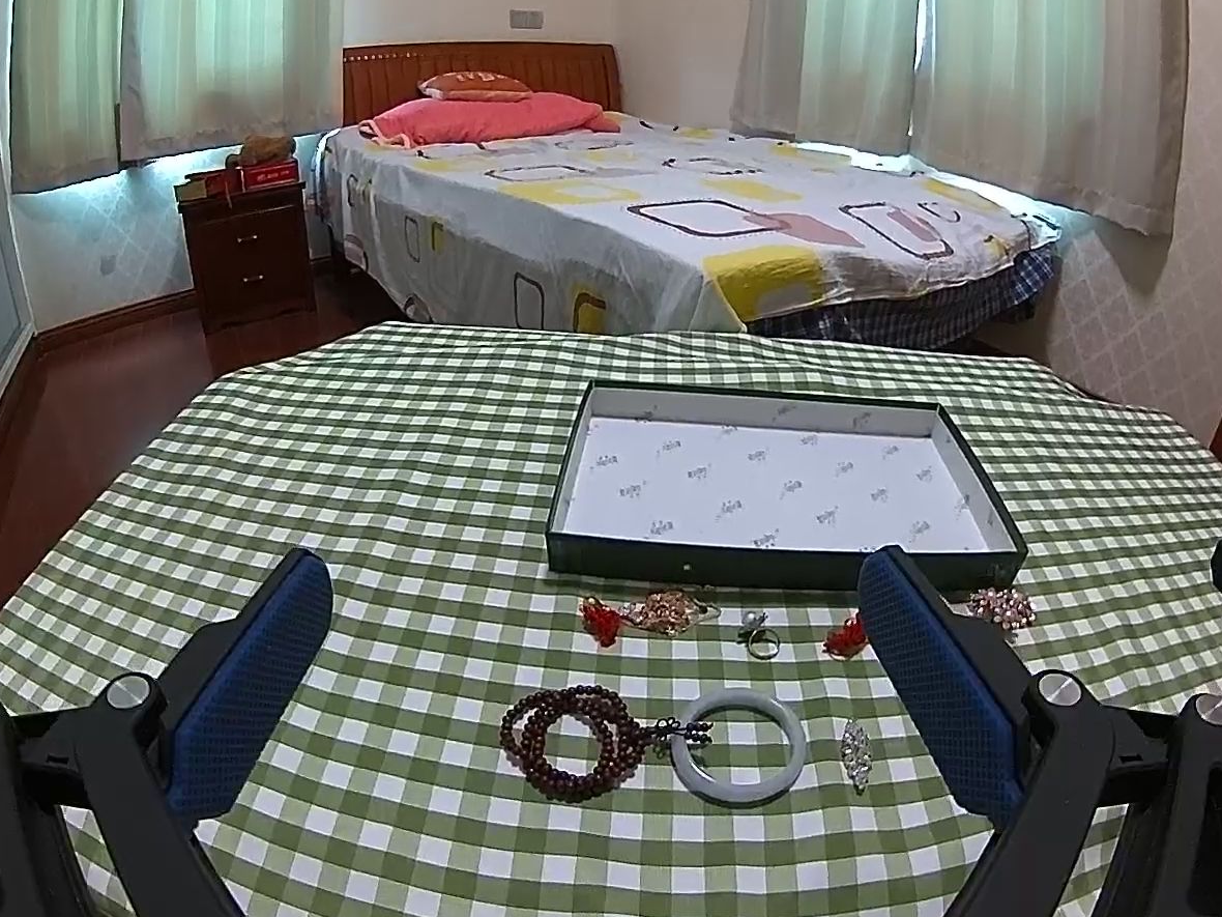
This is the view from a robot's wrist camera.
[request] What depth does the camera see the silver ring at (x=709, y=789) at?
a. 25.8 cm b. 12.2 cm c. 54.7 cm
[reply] a
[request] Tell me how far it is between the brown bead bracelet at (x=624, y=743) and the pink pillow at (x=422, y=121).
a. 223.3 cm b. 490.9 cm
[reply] a
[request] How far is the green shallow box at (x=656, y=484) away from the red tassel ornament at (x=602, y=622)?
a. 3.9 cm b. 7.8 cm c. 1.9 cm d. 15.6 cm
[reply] d
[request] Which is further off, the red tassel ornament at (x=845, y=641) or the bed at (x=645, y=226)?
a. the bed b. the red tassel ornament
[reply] a
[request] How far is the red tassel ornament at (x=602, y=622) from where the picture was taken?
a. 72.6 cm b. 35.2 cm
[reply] b
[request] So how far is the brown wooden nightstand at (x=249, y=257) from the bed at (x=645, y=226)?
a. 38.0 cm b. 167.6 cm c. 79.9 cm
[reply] b
